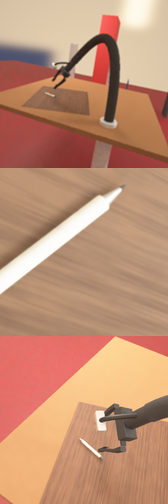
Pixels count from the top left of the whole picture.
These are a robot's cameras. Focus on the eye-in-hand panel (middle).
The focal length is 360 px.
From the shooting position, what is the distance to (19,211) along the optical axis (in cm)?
20.9

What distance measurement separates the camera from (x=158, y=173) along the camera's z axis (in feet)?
0.78

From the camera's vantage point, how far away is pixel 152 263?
23.6 cm

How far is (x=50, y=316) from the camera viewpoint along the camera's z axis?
21.5 cm

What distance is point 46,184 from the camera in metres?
0.21

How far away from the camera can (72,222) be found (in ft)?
0.68
